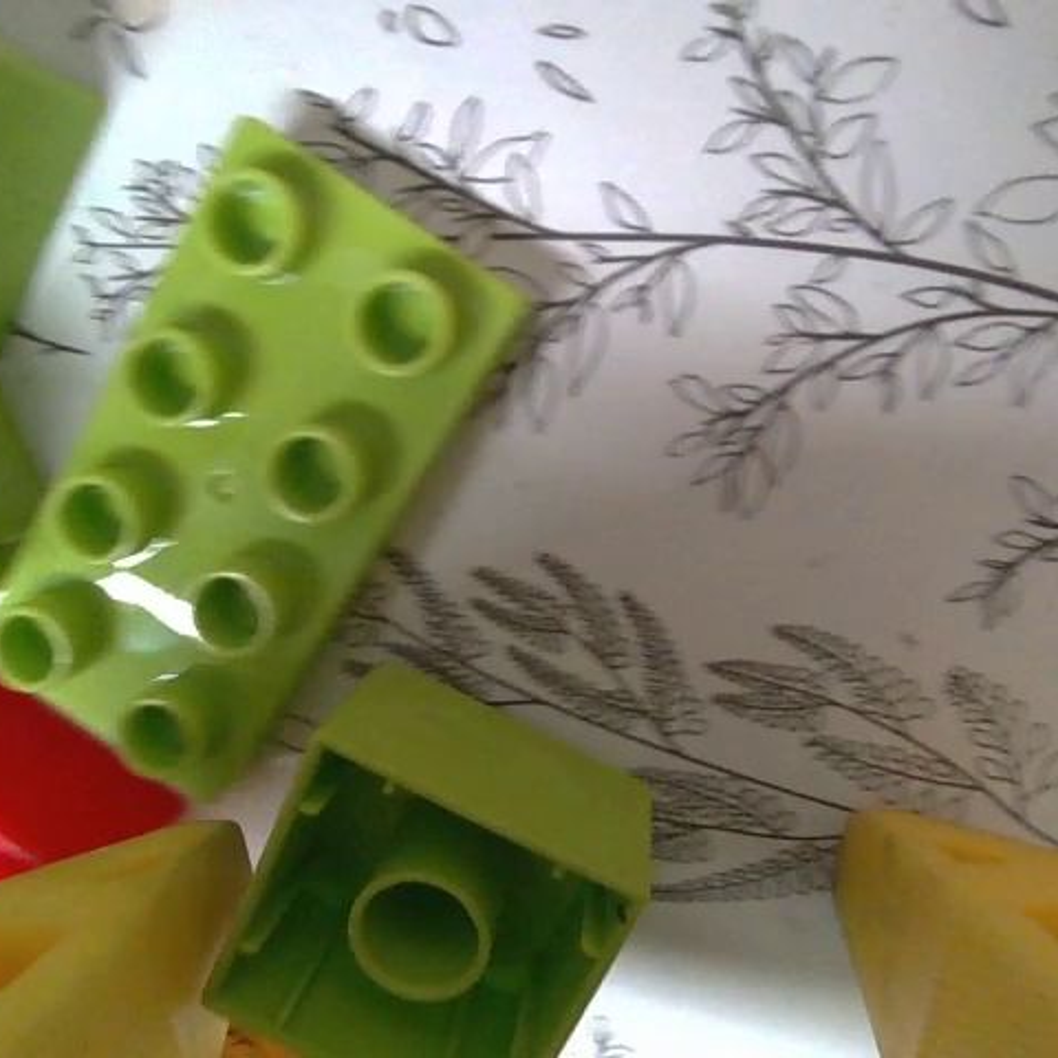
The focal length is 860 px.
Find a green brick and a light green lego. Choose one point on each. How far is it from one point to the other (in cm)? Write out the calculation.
Green brick: at (422, 915), depth ~ 8.7 cm
Light green lego: at (314, 342), depth ~ 8.0 cm
Difference across the image ~ 5.7 cm
Depth difference = 8.7 - 8.0 = 0.7 cm
Distance = sqrt(difference across the image**2 + depth difference**2) = sqrt(5.7**2 + 0.7**2) = 5.7 cm
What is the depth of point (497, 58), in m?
0.082
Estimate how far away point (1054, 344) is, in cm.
8.1
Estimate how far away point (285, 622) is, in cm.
8.3
